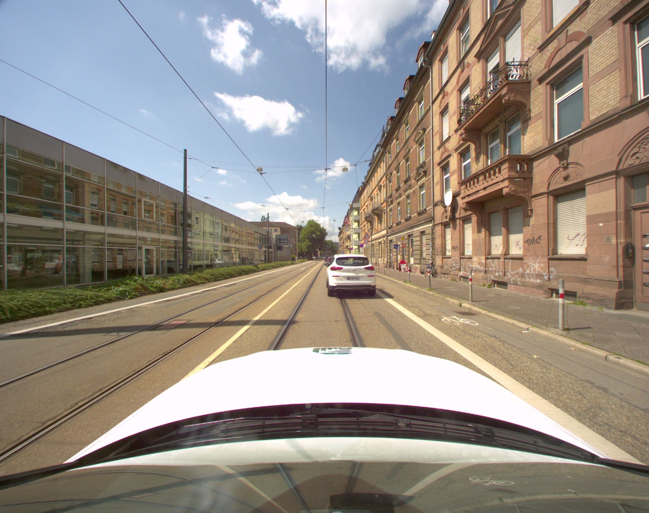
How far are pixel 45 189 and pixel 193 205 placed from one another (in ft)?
30.4

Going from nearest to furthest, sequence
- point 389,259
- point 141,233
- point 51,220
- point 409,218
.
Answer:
point 51,220 < point 141,233 < point 409,218 < point 389,259

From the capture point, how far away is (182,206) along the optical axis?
67.9ft

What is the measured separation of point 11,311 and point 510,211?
16.5m

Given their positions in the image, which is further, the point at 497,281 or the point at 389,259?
the point at 389,259

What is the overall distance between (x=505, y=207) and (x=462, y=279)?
4.47 metres

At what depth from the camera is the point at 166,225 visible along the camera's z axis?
62.4 feet

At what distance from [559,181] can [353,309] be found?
7.61 meters

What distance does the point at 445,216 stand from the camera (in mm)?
14879

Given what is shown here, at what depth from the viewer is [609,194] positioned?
20.5 ft

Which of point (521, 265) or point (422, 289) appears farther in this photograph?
point (422, 289)

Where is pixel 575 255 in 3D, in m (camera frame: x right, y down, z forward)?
(7.29, 0.00, 7.19)

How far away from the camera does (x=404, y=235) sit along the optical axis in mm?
22908

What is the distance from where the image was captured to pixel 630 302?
19.9ft

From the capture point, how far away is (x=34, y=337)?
4.84 m

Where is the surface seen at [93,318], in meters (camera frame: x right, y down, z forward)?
(-6.23, 1.66, 6.42)

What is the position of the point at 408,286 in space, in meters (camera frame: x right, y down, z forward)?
(4.20, 1.62, 12.85)

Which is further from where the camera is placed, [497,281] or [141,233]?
[141,233]

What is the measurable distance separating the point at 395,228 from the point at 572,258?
18.9 m

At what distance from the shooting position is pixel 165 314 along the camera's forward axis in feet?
21.9

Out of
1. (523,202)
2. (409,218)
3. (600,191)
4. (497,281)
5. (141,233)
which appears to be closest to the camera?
(600,191)

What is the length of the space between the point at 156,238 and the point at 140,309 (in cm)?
1255

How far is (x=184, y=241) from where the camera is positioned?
67.7 ft
